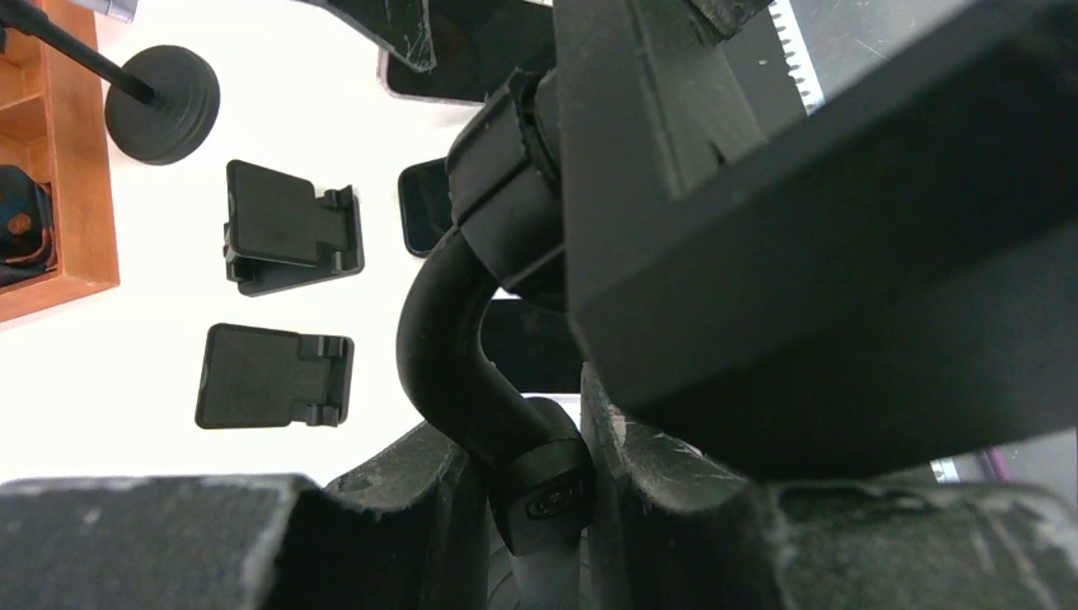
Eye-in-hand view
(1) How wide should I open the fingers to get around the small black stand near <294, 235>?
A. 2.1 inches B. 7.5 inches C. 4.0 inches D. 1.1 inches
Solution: C. 4.0 inches
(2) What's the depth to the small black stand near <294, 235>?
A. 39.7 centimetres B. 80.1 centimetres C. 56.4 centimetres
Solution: A. 39.7 centimetres
